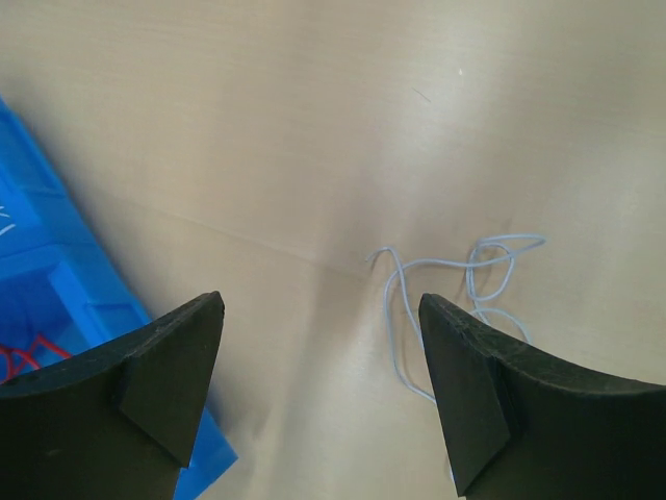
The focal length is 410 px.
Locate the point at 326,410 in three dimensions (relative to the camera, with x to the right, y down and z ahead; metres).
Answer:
(-0.006, 0.090, 0.235)

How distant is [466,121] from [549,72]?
0.047 meters

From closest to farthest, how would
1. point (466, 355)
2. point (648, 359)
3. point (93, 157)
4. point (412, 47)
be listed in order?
point (466, 355) < point (648, 359) < point (412, 47) < point (93, 157)

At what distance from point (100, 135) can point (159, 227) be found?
80mm

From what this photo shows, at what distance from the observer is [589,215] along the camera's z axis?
0.203 metres

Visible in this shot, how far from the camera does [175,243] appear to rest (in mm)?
261

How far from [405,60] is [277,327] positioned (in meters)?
0.169

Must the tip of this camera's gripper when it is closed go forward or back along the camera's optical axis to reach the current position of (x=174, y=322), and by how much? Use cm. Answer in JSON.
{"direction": "back", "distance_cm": 3.8}

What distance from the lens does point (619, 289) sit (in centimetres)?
20.0

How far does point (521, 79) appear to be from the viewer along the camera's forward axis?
212 mm

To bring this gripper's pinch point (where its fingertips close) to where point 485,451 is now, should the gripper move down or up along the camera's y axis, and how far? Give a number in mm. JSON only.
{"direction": "down", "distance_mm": 26}

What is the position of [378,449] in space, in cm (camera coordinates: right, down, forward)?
(2.4, 10.9, 22.7)

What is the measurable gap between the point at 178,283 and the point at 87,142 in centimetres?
12.1

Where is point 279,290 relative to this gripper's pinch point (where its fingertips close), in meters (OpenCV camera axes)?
(-0.028, 0.004, 0.093)

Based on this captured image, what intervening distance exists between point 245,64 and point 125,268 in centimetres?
15.3

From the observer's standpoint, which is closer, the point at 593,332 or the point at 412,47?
the point at 593,332

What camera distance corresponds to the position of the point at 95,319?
0.692 ft

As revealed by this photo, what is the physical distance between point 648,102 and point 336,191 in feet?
0.532

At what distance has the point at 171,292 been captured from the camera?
261mm

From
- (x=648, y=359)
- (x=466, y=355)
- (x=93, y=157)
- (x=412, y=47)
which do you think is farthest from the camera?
(x=93, y=157)

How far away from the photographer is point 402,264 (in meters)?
0.225

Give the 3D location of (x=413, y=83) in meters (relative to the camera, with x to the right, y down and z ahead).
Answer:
(0.043, -0.095, 0.225)

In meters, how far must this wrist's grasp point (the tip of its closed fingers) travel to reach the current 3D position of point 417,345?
0.095

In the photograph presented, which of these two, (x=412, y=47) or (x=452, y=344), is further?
(x=412, y=47)

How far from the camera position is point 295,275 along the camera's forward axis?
241 millimetres

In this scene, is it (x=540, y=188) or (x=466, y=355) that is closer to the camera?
(x=466, y=355)

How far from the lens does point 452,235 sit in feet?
0.719
